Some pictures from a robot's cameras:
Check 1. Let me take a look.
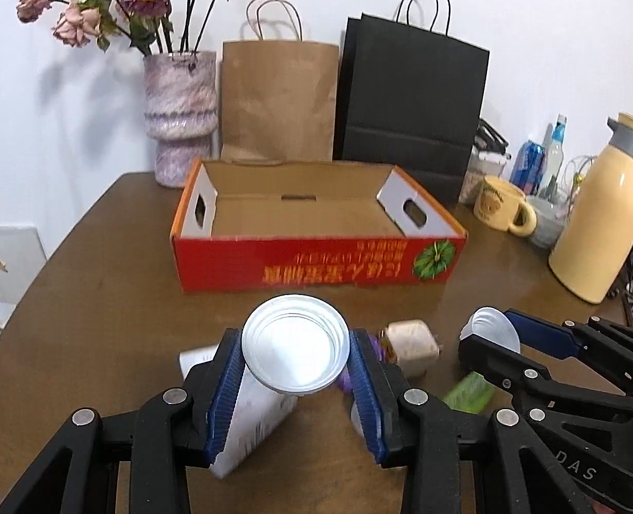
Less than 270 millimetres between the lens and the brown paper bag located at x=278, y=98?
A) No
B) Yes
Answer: A
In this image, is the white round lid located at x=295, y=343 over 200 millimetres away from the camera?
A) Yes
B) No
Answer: B
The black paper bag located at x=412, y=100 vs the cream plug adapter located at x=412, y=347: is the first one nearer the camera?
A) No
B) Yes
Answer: A
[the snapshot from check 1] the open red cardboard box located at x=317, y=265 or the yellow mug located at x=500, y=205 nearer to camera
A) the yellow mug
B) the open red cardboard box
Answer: B
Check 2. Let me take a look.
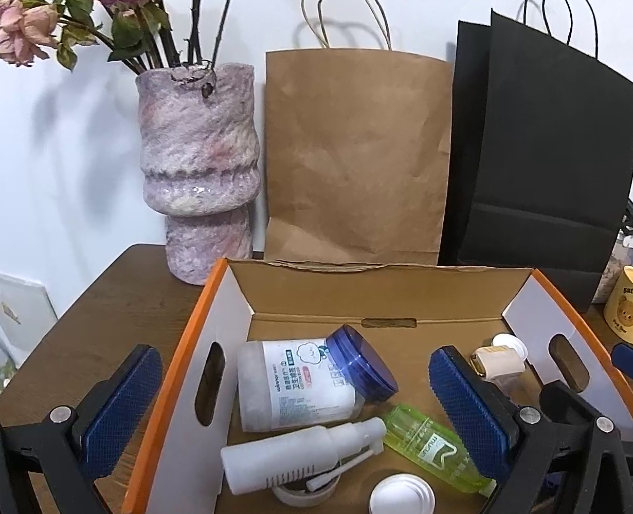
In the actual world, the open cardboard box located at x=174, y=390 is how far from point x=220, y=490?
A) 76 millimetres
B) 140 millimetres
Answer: A
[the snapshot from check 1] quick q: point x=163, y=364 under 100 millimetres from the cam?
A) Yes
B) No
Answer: B
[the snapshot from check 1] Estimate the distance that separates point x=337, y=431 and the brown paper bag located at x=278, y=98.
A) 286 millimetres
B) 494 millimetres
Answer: B
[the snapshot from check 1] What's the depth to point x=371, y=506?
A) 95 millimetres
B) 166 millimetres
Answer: B
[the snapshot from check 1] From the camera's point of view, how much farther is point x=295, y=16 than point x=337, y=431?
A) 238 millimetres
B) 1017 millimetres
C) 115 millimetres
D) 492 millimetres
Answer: A
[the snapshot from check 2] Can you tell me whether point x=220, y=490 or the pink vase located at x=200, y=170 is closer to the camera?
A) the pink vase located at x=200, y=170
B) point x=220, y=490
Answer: B
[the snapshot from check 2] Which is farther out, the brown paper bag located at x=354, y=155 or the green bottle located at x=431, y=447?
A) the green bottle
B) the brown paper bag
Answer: B
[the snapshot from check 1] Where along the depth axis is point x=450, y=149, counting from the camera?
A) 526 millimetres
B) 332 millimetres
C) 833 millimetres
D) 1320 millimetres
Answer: A
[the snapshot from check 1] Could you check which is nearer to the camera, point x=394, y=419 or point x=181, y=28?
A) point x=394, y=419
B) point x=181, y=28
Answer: A
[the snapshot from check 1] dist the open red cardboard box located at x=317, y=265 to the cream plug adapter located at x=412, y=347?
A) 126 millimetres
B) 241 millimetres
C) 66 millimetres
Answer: A
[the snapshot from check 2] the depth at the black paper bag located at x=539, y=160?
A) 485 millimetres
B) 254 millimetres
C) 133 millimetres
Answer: B
